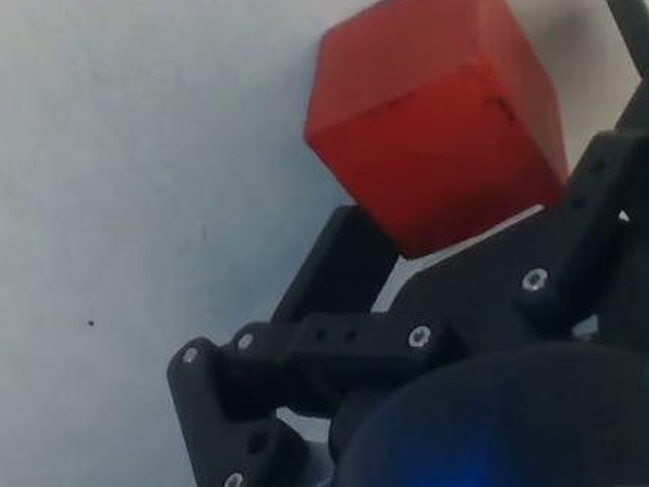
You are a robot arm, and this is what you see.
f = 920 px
i need the depth for the cube seen at column 436, row 127
I need it in centimetres.
The cube seen at column 436, row 127 is at a depth of 20.1 centimetres.
i need the depth for the spot at pixel column 522, row 189
I need it in centimetres.
The spot at pixel column 522, row 189 is at a depth of 21.0 centimetres.
i need the depth for the spot at pixel column 29, row 452
I need it in centimetres.
The spot at pixel column 29, row 452 is at a depth of 37.2 centimetres.
i need the depth for the spot at pixel column 82, row 37
I need it in centimetres.
The spot at pixel column 82, row 37 is at a depth of 25.9 centimetres.
i need the depth for the spot at pixel column 560, row 71
I need it in centimetres.
The spot at pixel column 560, row 71 is at a depth of 26.4 centimetres.
i need the depth for the spot at pixel column 551, row 52
I need it in centimetres.
The spot at pixel column 551, row 52 is at a depth of 26.0 centimetres.
Camera-to-spot at pixel column 34, row 428 range? I need it in centimetres.
The scene depth at the spot at pixel column 34, row 428 is 36.3 centimetres.
How far into the scene is the spot at pixel column 569, row 24, counting from the camera? I need it in centimetres.
In camera coordinates, the spot at pixel column 569, row 24 has a depth of 25.5 centimetres.
